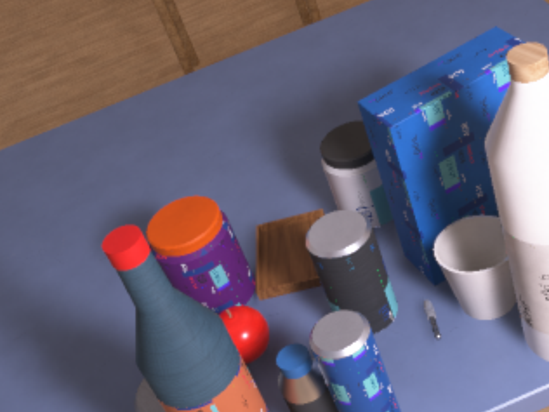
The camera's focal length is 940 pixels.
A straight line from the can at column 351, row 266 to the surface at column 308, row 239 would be 5.1 cm long.
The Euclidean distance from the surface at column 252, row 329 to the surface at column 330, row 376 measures 17.2 cm.
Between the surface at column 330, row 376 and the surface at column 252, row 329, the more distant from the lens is the surface at column 252, row 329.
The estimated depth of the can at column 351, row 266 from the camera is 89.0 cm.
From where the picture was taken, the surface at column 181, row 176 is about 127.6 cm away.
